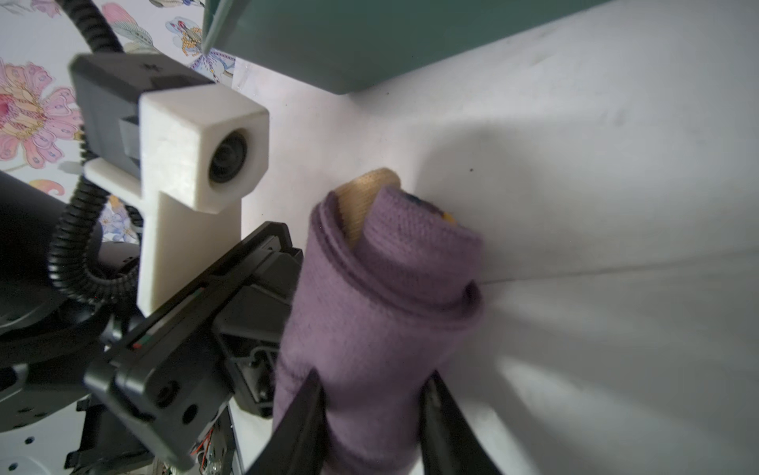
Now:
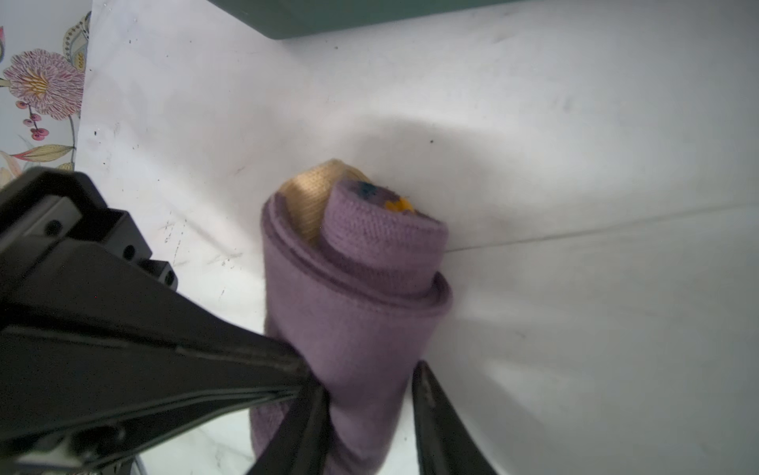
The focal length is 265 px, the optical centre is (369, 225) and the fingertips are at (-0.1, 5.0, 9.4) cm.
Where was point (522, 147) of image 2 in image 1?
[570, 168]
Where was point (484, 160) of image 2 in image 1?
[528, 184]
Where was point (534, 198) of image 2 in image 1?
[587, 224]
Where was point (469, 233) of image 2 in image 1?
[514, 262]
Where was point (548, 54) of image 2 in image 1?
[593, 65]
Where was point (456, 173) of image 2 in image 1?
[500, 199]
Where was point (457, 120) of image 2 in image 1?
[499, 144]
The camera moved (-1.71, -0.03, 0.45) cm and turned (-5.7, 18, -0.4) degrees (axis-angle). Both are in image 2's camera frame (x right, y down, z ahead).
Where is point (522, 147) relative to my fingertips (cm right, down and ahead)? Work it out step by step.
Same point in image 1: (570, 168)
Lens distortion: small
Corrected for the turn = (570, 168) rotated by (5.7, -18, 0.4) degrees = (465, 152)
Disparity in x = 465 − 522 = -57 px
Pixels from centre = 465 − 369 = 96 px
Depth = (focal length × move right − pixels from centre × move ahead) / disparity = (265 × (-1.71) − 96 × 0.45) / (-57) = (-453.15 − 43.2) / (-57) = -496.35 / (-57) = 8.7 cm
Right of the camera ≈ 5.0 cm
Down from the camera ≈ -2.4 cm
Offset = (right, down, depth) − fingertips = (5.0, -2.4, 8.7) − (-0.1, 5.0, 9.4) = (5.1, -7.4, -0.7) cm
Between the fingers? no
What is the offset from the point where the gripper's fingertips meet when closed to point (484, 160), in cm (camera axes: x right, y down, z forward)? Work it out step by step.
Same point in image 1: (528, 184)
Lens distortion: small
Corrected for the turn = (528, 184) rotated by (5.7, -18, 0.4) degrees = (432, 164)
Disparity in x = 432 − 484 = -52 px
Pixels from centre = 432 − 369 = 63 px
Depth = (focal length × move right − pixels from centre × move ahead) / disparity = (265 × (-1.71) − 63 × 0.45) / (-52) = (-453.15 − 28.35) / (-52) = -481.5 / (-52) = 9.3 cm
Right of the camera ≈ 4.0 cm
Down from the camera ≈ -2.1 cm
Offset = (right, down, depth) − fingertips = (4.0, -2.1, 9.3) − (-0.1, 5.0, 9.4) = (4.1, -7.1, -0.1) cm
Between the fingers? no
